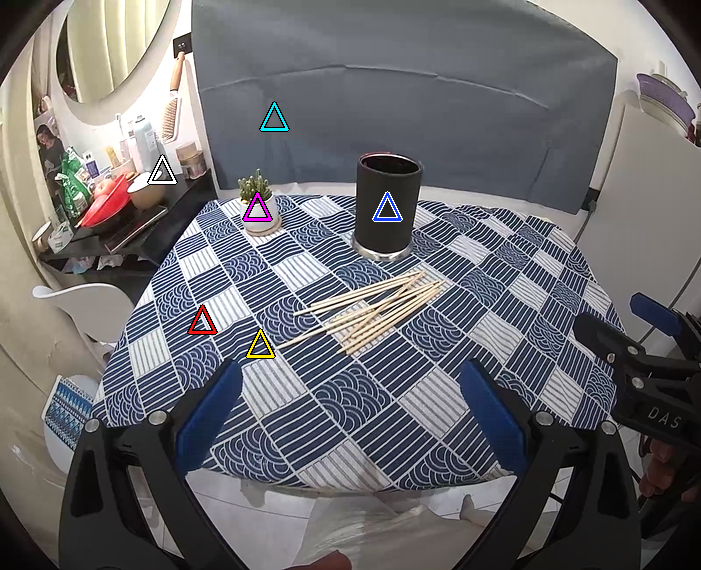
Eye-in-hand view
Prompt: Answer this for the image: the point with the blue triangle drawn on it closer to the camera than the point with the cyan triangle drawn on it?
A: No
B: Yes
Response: B: Yes

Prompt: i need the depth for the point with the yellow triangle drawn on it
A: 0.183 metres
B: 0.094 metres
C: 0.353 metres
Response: C: 0.353 metres

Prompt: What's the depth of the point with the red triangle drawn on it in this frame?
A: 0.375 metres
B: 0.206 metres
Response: A: 0.375 metres

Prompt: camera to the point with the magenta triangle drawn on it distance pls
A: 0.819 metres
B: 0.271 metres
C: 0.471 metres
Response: C: 0.471 metres

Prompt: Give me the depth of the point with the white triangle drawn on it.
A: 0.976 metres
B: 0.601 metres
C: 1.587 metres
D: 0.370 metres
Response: B: 0.601 metres

